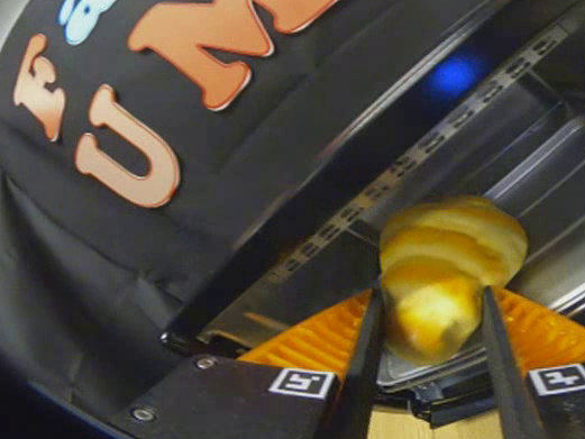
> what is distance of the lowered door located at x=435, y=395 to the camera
The lowered door located at x=435, y=395 is at a depth of 18.8 cm.
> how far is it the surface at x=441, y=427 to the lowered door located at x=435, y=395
The actual distance between the surface at x=441, y=427 and the lowered door located at x=435, y=395 is close to 4.0 cm.
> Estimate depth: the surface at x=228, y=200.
The distance between the camera and the surface at x=228, y=200 comes out to 80.0 cm.
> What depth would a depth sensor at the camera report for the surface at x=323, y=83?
Seen from the camera, the surface at x=323, y=83 lies at a depth of 61.1 cm.
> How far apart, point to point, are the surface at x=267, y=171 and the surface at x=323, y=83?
A string stretched from the surface at x=267, y=171 to the surface at x=323, y=83 would measure 22.8 cm.
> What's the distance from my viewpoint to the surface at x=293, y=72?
From the viewpoint of this photo, the surface at x=293, y=72 is 61.4 cm away.
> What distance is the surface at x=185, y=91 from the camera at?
In camera coordinates, the surface at x=185, y=91 has a depth of 68.9 cm.
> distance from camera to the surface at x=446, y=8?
The photo places the surface at x=446, y=8 at a depth of 47.6 cm.
